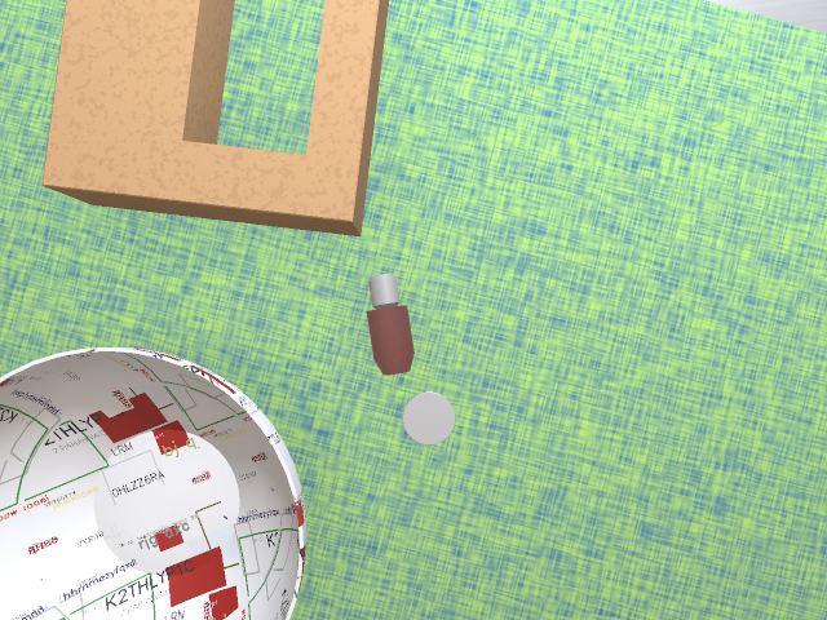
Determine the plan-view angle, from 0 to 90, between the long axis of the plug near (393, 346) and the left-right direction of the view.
81 deg.
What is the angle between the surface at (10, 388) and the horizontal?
84 deg.
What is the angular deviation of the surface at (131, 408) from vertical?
48 deg.
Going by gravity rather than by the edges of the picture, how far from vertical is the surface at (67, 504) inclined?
52 deg.
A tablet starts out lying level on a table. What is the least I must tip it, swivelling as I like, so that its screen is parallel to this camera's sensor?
1 deg.
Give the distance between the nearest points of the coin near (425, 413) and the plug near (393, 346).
0.012 m.
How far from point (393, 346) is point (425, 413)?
0.035 m.
